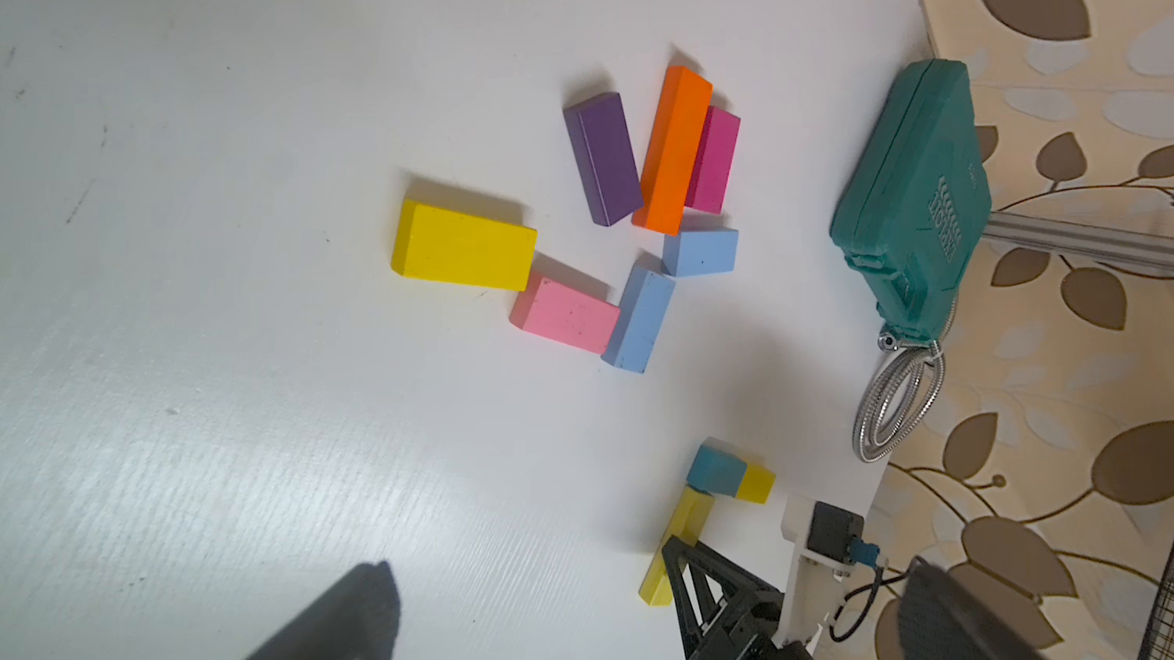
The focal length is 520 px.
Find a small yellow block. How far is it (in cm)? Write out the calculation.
Position in the image: (450, 246)
Edges: (397, 236), (531, 262)
Size in the image = √((531 - 397)² + (262 - 236)²) = 136 px
Real size ≈ 6.0 cm
Distance from the camera = focal length × real size / size in the image = 520 × 6.0 / 136 = 22.9 cm
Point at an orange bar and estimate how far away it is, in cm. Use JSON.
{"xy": [684, 90], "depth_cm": 30.1}
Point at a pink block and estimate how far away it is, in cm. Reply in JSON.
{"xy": [554, 311], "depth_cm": 27.7}
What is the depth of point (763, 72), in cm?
36.5
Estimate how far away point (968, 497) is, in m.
0.756
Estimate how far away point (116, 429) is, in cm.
18.0
